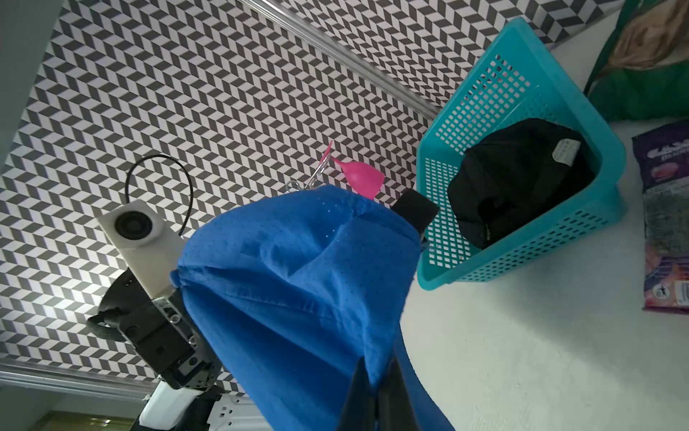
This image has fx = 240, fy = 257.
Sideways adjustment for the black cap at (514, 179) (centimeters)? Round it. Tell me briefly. 21 cm right, approximately.
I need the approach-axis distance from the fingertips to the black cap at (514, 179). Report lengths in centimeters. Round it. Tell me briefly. Roughly 26 cm.
